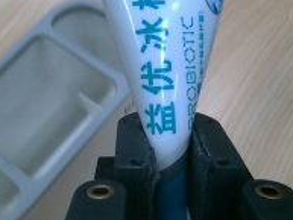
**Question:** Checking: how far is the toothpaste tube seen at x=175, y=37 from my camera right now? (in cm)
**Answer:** Roughly 7.9cm

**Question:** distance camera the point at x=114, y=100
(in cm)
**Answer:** Roughly 18.5cm

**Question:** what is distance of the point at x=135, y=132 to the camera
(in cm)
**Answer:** Roughly 9.1cm

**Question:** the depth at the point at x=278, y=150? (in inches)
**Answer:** Roughly 11.4in

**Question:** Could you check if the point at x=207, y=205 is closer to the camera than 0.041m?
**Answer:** No

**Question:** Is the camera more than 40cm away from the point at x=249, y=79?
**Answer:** No

